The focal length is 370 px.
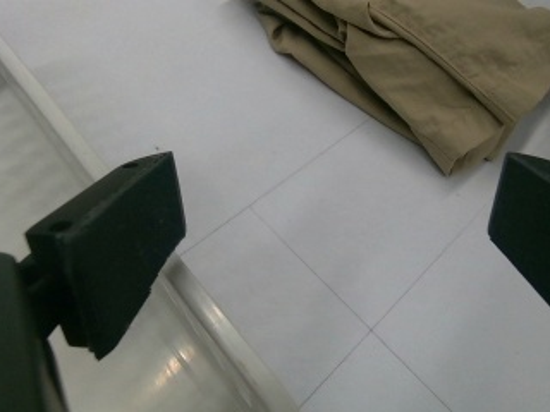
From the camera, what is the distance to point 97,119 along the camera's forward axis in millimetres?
240

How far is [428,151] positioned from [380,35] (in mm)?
75

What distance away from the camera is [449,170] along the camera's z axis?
0.210 meters

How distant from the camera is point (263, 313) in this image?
175mm

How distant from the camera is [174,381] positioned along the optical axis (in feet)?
0.524

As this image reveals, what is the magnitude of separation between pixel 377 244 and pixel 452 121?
83mm

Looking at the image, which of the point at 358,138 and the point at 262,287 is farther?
the point at 358,138

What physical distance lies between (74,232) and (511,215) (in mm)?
93

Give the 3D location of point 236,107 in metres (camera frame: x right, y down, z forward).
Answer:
(-0.025, -0.065, 0.247)

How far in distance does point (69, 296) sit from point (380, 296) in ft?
0.475

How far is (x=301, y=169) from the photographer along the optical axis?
22.0 cm

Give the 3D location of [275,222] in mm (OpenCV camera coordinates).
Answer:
(1, 9, 201)

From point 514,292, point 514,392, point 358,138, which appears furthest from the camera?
point 358,138

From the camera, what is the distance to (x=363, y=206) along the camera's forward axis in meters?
0.207

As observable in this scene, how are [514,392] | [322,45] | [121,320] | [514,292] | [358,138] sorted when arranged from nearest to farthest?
[121,320] → [514,392] → [514,292] → [358,138] → [322,45]

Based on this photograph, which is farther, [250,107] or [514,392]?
[250,107]

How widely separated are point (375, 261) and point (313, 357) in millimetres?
58

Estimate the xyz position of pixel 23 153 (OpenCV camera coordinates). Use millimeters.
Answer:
(-141, -30, 221)

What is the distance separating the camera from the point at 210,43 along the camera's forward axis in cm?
28.1

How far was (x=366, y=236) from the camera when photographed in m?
0.197

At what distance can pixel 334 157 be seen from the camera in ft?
0.741

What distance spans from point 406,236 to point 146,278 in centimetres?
15.0
